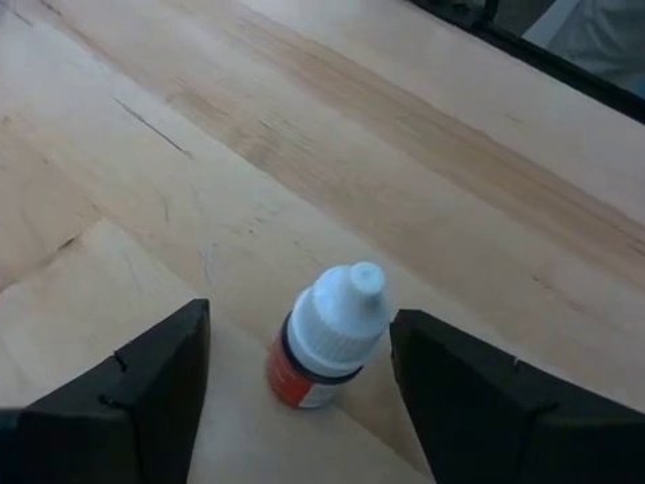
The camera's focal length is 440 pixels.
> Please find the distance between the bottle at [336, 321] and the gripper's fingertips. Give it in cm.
about 5 centimeters
